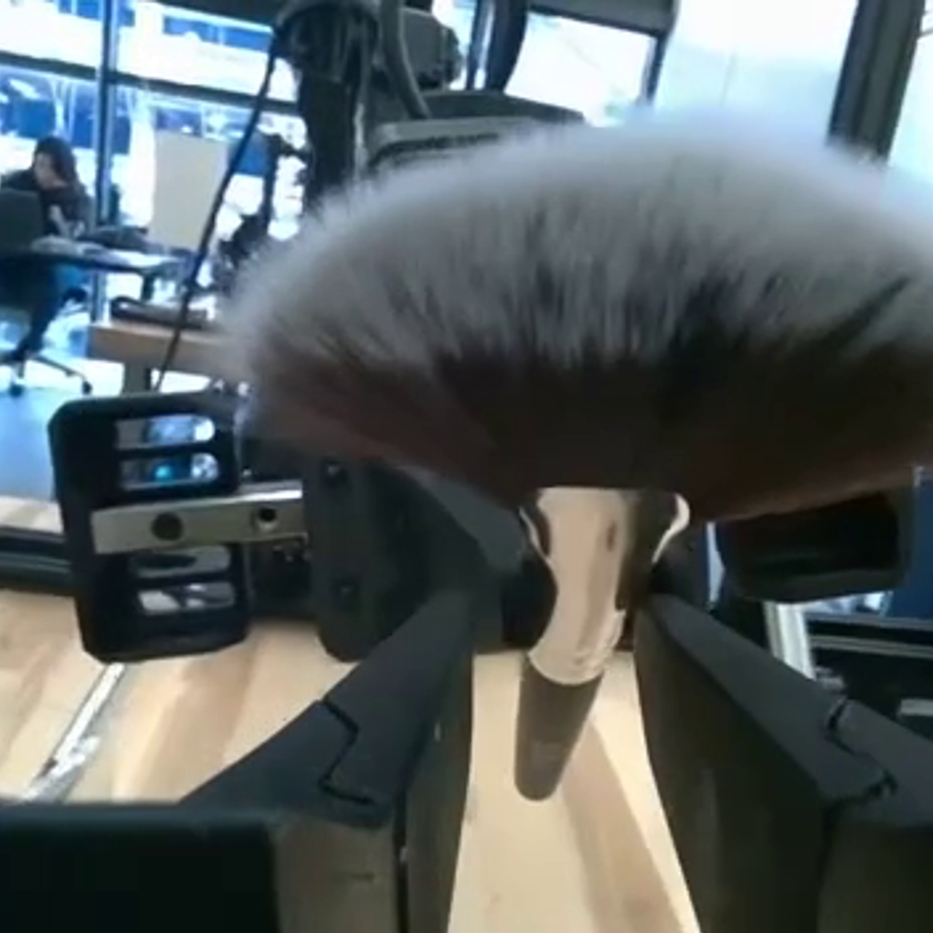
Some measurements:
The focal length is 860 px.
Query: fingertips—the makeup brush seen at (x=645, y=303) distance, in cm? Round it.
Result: 5 cm
